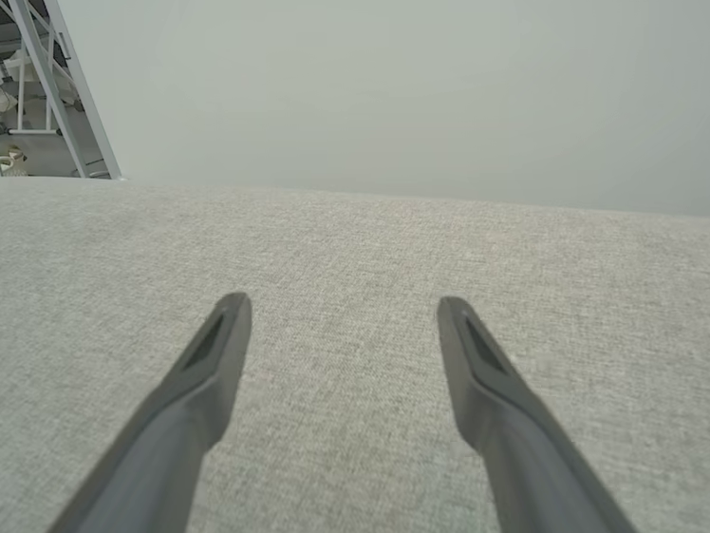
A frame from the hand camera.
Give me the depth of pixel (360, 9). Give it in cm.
45.9 centimetres
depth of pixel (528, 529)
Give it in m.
0.065 metres
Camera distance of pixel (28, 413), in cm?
14.7 centimetres
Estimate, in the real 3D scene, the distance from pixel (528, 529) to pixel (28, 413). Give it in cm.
15.5 centimetres
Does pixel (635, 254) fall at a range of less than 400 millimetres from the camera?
yes
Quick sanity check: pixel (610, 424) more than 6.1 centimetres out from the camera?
yes
